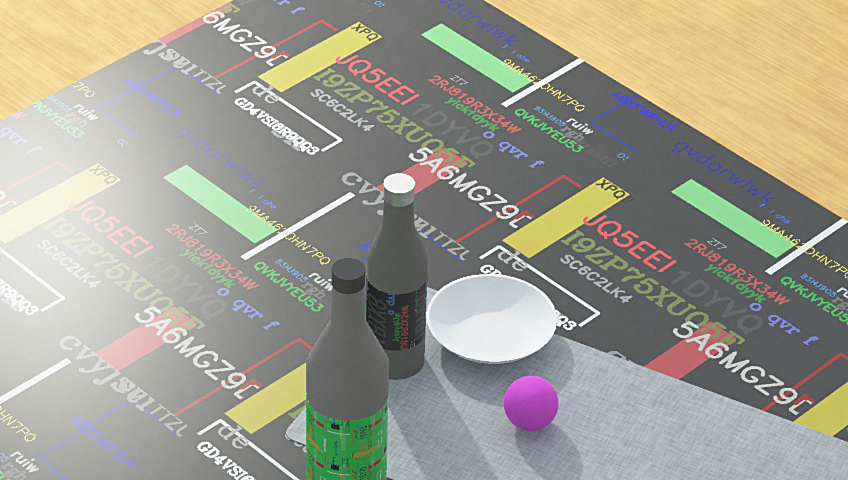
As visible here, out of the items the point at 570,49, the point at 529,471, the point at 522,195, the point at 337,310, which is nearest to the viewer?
the point at 337,310

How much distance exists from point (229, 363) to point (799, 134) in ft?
5.21

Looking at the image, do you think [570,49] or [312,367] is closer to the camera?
[312,367]

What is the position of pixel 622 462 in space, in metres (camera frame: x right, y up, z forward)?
(0.194, -0.218, 2.732)

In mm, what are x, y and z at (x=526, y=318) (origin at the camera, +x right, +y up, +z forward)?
(106, -81, 2879)

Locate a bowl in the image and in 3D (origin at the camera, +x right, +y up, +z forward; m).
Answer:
[491, 318], at (0.070, -0.081, 2.882)

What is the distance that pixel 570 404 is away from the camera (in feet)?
9.16

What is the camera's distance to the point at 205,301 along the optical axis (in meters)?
2.90

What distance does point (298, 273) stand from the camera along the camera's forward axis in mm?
2937

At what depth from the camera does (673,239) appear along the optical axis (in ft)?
9.82

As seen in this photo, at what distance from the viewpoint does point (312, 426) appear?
2.58 metres

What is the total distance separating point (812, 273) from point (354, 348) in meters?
0.65

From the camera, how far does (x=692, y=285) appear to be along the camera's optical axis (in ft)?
9.64

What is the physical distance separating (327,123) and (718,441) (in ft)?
2.10

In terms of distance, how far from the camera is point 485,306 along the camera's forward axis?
2.89 meters

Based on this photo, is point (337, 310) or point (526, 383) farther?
point (526, 383)

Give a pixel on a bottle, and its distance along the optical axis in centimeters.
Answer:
(347,388), 252.9 centimeters

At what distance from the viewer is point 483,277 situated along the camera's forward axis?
2897mm

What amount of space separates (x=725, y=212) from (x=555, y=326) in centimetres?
29.6
